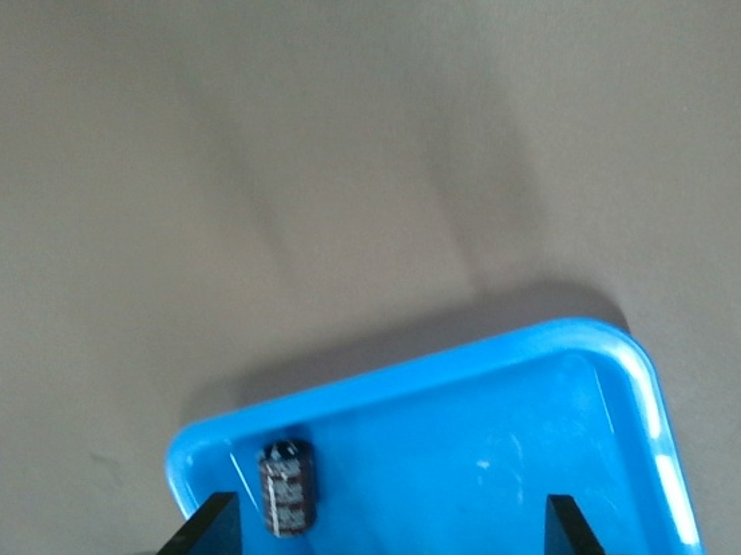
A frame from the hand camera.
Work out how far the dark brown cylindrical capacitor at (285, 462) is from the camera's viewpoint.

I'd say 27.9 centimeters.

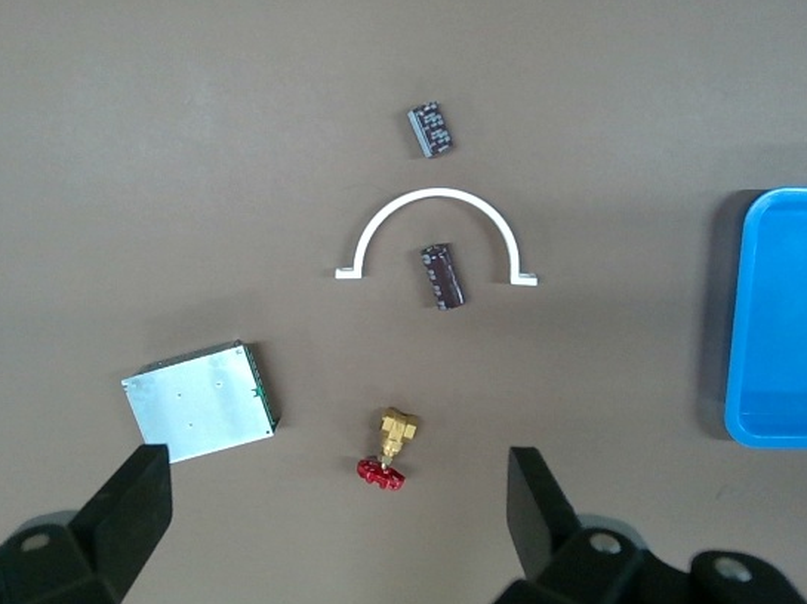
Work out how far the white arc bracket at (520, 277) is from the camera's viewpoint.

I'd say 56.1 centimeters.

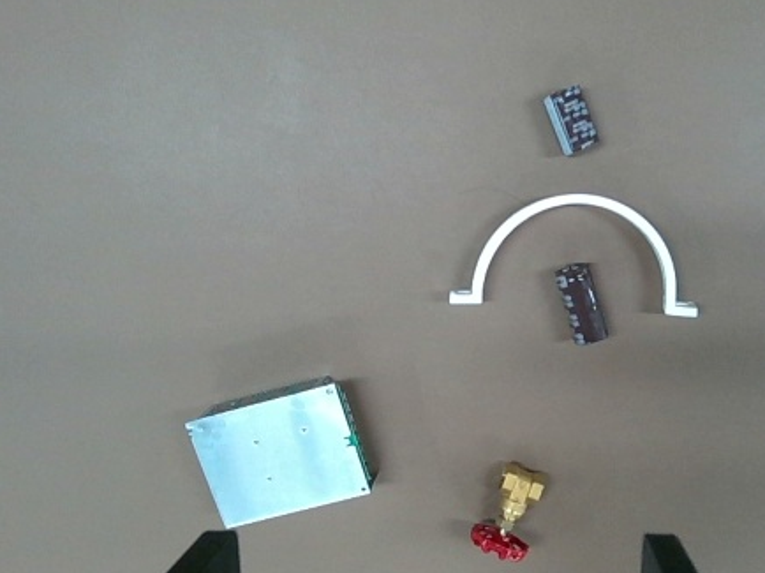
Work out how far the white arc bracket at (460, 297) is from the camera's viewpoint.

I'd say 54.3 centimeters.

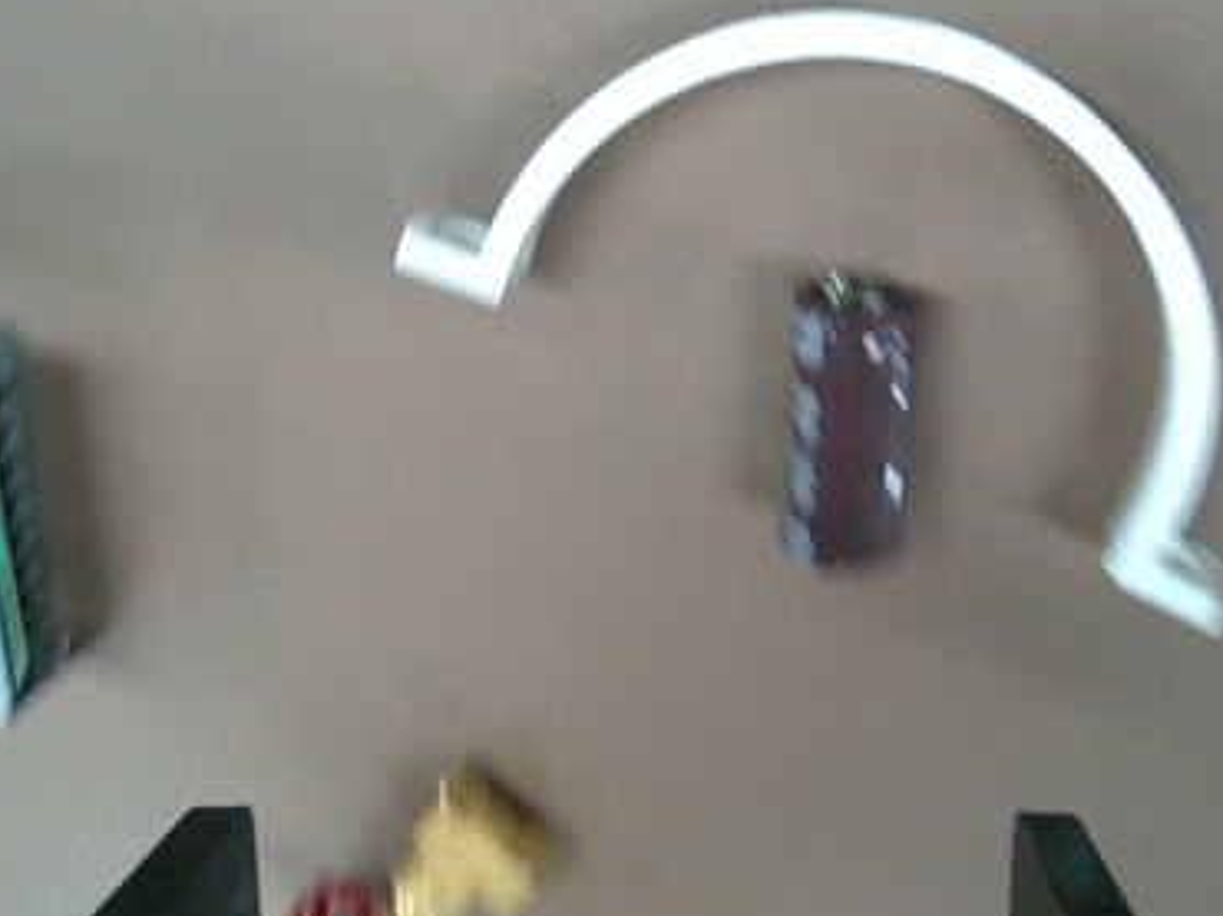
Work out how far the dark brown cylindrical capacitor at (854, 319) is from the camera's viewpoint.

I'd say 27.2 centimeters.

